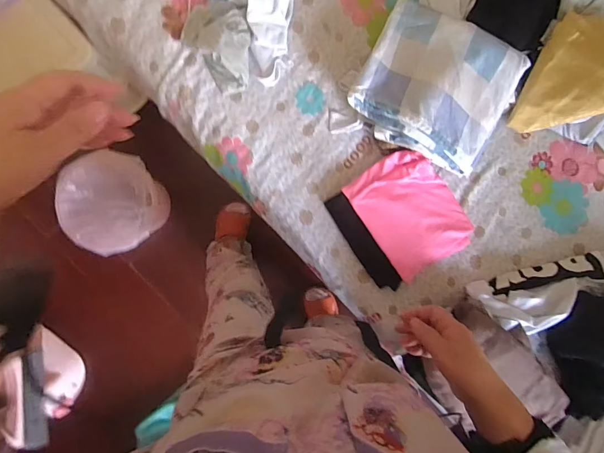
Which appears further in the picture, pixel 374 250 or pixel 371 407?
pixel 374 250

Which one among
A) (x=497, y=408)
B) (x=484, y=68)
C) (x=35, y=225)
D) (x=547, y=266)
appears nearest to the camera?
(x=497, y=408)

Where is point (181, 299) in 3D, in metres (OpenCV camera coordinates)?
(-0.394, 0.241, 1.358)

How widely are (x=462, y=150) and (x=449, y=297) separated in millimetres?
327

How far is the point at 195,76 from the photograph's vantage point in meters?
0.840

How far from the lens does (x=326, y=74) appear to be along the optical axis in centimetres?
85.7

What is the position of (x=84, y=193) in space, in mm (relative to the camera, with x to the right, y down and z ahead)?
(-581, -90, 1129)

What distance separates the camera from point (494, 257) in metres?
0.881

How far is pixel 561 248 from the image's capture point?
2.900ft

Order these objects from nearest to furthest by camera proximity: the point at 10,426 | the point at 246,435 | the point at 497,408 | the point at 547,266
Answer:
the point at 246,435, the point at 497,408, the point at 547,266, the point at 10,426

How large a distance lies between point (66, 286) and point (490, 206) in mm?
1263

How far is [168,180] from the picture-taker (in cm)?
129.2

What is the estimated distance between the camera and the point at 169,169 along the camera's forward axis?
1282 millimetres

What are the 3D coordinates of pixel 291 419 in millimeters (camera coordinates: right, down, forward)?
(-7, 154, 320)

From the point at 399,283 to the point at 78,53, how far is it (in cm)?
88.7

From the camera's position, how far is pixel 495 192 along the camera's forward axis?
881 millimetres

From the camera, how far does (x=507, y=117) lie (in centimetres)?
86.0

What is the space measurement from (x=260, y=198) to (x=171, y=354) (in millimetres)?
769

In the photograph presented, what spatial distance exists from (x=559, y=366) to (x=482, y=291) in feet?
0.857

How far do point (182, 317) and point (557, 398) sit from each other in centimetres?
109.6

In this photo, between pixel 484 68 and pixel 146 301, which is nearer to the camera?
pixel 484 68

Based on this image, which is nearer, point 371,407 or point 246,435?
point 246,435

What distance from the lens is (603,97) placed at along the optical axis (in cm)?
76.1
